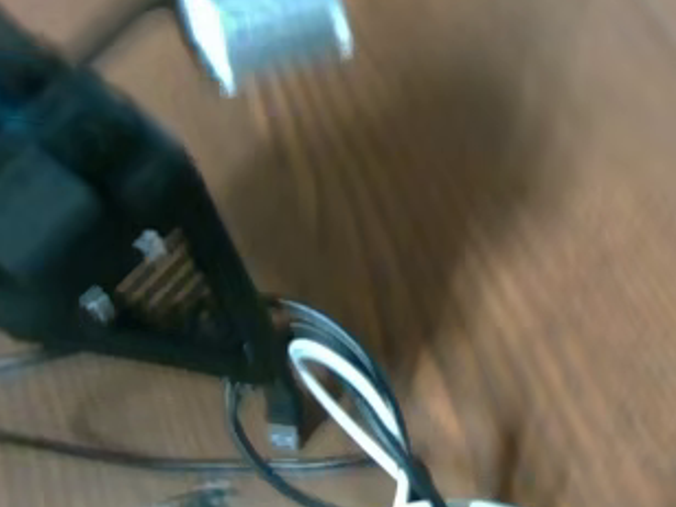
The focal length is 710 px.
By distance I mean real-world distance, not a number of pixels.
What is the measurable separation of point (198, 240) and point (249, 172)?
16.1cm

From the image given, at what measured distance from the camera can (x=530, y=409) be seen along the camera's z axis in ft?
0.926

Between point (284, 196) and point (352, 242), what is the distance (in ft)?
0.144

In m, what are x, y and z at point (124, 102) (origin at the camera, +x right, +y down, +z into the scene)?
(-0.053, -0.038, 0.194)

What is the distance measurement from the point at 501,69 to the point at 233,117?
14.3 centimetres

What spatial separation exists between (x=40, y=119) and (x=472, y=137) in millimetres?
222

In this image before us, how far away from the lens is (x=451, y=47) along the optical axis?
15.46 inches

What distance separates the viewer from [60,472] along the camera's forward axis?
0.305 m

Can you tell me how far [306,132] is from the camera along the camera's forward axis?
0.376 m

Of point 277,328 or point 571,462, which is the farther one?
point 571,462

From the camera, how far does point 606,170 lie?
1.099 ft

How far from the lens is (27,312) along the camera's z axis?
7.72 inches

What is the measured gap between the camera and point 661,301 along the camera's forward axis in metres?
0.296

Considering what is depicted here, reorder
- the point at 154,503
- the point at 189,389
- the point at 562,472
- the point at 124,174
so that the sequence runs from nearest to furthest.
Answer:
the point at 124,174
the point at 562,472
the point at 154,503
the point at 189,389

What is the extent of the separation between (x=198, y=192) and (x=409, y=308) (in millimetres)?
136

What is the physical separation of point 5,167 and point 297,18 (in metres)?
0.084

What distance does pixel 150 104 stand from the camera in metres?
0.403

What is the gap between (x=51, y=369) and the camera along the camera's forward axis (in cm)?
33.0

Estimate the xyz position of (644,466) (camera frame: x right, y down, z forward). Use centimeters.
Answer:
(12.1, 8.4, 26.2)

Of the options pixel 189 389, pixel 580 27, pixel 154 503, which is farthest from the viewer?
pixel 580 27

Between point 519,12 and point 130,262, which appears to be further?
point 519,12

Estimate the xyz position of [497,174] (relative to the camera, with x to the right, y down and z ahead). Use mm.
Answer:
(78, -39, 345)

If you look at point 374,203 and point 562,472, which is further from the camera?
point 374,203
